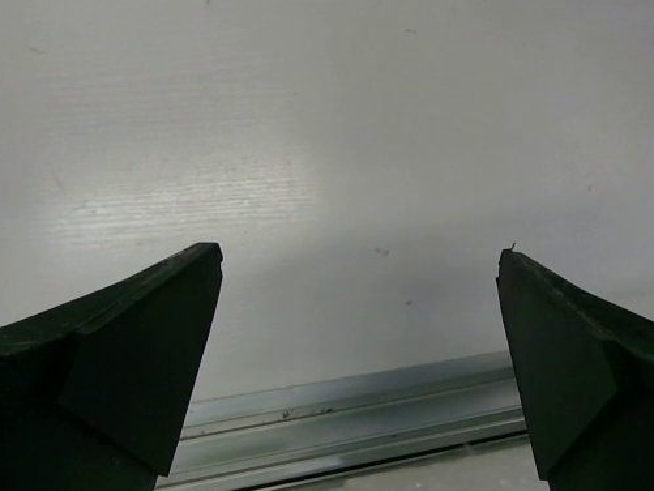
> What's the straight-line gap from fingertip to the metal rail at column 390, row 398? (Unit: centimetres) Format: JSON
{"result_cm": 24.3}
